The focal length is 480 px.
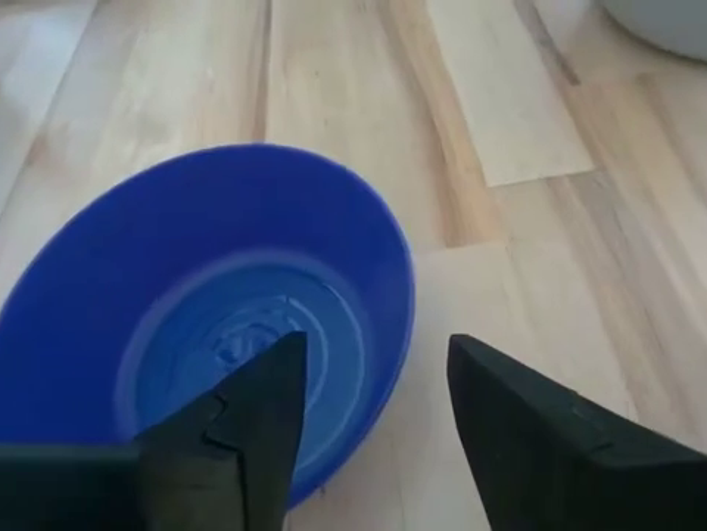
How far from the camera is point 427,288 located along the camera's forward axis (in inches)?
6.77

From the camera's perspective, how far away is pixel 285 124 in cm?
23.7

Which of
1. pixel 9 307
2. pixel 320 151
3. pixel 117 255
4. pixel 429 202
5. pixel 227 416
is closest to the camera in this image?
pixel 227 416

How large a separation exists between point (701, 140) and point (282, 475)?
20.1cm

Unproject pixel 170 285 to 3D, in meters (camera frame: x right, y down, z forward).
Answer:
(-0.068, 0.007, 0.177)

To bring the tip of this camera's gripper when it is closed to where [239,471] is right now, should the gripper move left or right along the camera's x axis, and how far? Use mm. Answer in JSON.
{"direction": "left", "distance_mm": 21}

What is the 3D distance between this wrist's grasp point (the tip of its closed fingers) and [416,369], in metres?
0.051

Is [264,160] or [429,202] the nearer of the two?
[264,160]

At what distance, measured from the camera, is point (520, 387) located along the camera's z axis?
0.078m

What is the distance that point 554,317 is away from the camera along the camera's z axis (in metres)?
0.158

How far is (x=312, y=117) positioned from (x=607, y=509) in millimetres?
213

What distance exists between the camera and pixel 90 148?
25.4 centimetres

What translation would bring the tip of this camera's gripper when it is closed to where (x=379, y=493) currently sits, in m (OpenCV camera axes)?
(0.000, 0.046, 0.028)

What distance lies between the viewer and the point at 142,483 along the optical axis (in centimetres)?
3.4

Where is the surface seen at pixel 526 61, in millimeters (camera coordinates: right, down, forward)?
(83, -98, 233)

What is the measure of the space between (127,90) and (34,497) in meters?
0.296

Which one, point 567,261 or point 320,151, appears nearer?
point 567,261

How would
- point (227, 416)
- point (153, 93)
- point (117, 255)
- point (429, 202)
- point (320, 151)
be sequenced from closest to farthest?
1. point (227, 416)
2. point (117, 255)
3. point (429, 202)
4. point (320, 151)
5. point (153, 93)

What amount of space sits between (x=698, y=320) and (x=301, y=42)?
0.237 metres

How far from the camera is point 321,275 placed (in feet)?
0.574

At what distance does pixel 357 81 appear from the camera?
0.246 m

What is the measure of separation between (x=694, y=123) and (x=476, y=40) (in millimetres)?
109

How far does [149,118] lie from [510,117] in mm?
187

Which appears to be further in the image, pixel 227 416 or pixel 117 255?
pixel 117 255

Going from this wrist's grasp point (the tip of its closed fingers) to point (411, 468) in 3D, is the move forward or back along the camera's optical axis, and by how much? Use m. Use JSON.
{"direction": "forward", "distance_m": 0.031}

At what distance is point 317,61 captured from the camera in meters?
0.263

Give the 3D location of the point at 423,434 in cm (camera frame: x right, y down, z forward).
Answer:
(2.1, 5.1, 14.5)
